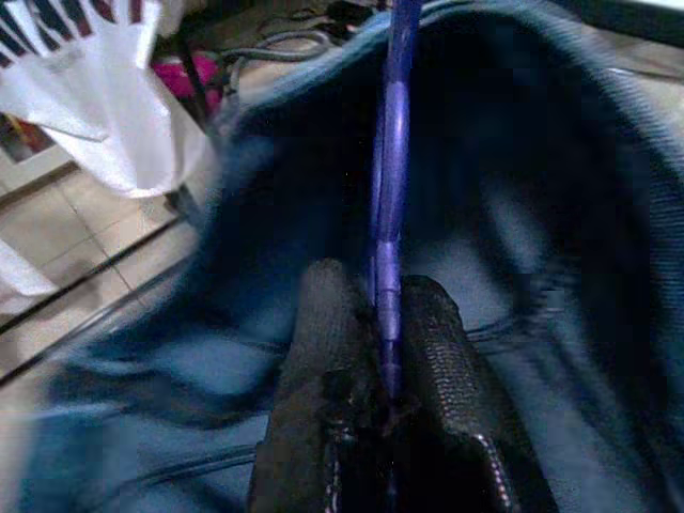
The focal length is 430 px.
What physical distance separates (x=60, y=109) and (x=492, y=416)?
0.892 m

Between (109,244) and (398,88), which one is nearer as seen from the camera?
(398,88)

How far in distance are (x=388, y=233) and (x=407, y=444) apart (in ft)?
0.121

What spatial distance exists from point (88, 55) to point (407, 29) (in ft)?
2.559

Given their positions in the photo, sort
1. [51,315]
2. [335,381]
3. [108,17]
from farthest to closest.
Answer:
[51,315] > [108,17] > [335,381]

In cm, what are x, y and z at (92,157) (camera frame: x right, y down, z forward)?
(-46.5, -17.7, 81.2)

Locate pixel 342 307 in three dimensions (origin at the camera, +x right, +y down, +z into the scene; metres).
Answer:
(0.001, 0.009, 0.073)

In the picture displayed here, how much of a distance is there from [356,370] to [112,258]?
44.33 inches

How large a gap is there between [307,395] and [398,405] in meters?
0.014

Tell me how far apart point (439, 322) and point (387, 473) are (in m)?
0.024

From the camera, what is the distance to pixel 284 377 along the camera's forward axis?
0.217 feet

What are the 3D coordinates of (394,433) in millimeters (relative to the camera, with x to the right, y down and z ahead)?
(8, 26, 61)

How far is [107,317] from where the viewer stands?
938 millimetres

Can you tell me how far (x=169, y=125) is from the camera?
76.3cm

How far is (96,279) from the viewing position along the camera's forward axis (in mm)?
1010

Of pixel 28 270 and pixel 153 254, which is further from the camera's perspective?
pixel 153 254

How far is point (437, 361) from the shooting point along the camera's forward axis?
62 mm

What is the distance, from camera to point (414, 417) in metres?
0.061

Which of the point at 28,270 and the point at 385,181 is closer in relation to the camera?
the point at 385,181

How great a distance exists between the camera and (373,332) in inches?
2.81

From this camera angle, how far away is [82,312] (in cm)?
96.2

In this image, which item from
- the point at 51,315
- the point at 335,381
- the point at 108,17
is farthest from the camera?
the point at 51,315

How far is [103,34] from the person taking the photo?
656 millimetres
